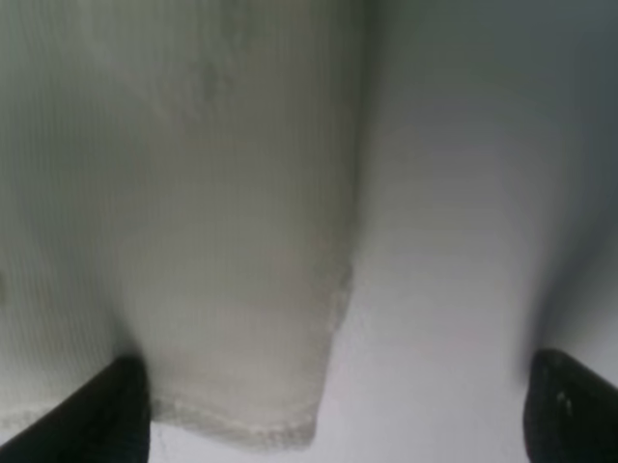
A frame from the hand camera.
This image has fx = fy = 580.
> From the camera, how far is the surface at 563,265, in metres?
0.12
> I'd like the distance from the camera to the surface at 37,204. Measure in metres.
0.11
> If I'm looking through this camera, how far away is the surface at 444,307, in metres?
0.12
